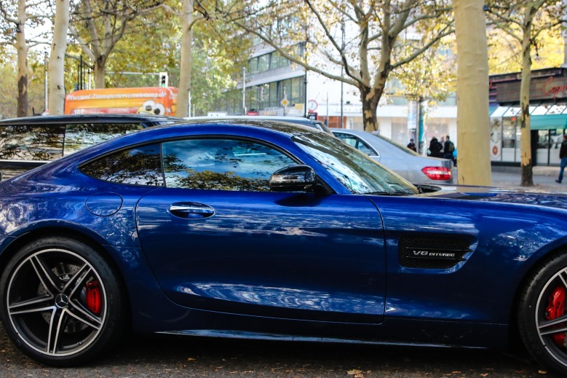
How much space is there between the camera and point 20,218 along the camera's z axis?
4.57 m

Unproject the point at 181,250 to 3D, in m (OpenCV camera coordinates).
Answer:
(-0.56, 0.34, 4.27)

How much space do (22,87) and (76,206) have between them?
29994 mm

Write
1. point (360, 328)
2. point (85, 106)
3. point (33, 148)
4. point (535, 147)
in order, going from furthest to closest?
point (535, 147), point (85, 106), point (33, 148), point (360, 328)

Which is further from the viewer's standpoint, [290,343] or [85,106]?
[85,106]

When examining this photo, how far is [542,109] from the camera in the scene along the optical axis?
3558 centimetres

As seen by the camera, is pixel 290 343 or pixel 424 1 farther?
pixel 424 1

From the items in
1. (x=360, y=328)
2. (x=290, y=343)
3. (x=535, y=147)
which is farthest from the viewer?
(x=535, y=147)

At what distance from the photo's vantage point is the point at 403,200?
4096 millimetres

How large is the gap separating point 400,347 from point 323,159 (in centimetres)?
115

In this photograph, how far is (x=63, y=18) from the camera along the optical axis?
60.8 feet

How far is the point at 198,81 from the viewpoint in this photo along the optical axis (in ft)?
246

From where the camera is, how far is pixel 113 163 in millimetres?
4669

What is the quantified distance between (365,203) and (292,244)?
45cm

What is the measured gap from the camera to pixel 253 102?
78.7 meters

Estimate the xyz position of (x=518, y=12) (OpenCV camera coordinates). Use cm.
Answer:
(842, -631, 2695)

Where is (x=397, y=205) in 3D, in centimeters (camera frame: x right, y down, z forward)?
(61, 9, 407)

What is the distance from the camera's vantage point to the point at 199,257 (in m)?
4.25

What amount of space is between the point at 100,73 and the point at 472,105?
25.9 m

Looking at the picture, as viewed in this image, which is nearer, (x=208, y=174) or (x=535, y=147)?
(x=208, y=174)

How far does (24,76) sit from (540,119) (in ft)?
75.6

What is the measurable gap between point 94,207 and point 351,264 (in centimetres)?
154

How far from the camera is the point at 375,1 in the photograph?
81.1 feet
